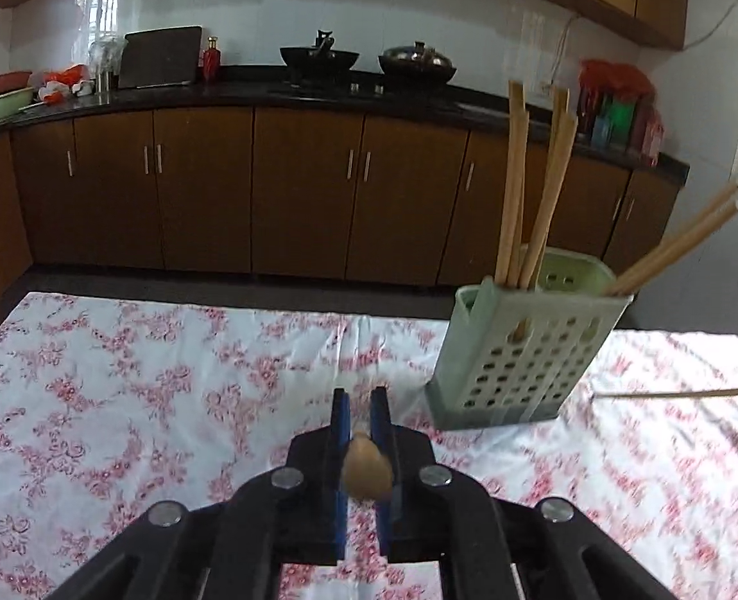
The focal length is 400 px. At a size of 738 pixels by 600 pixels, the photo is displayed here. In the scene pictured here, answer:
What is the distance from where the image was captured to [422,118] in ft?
4.117

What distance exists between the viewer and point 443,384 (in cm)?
31.3

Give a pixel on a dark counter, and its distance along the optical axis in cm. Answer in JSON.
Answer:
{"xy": [298, 97], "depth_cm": 119.3}

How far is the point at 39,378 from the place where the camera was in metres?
0.268

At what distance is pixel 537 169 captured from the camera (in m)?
1.370

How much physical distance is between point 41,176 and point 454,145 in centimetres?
167.7

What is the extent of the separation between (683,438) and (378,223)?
1268mm

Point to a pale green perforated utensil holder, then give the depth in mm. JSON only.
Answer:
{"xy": [522, 354], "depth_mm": 272}

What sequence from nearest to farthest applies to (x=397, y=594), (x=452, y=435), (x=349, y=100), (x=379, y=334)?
(x=397, y=594), (x=452, y=435), (x=379, y=334), (x=349, y=100)

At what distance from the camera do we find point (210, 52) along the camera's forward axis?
4.679ft

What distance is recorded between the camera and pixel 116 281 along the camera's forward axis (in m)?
1.461

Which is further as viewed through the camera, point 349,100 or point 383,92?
point 383,92

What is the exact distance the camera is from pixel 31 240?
131.0 centimetres

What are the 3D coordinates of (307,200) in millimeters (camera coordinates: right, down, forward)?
(-220, -359, 1385)

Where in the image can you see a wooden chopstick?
[365, 467]

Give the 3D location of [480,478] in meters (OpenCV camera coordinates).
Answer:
(0.086, 0.136, 0.273)

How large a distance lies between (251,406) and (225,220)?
4.055 feet

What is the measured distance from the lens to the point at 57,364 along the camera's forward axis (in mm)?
288

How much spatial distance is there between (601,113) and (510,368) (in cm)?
200.2

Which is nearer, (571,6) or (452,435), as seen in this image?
(452,435)
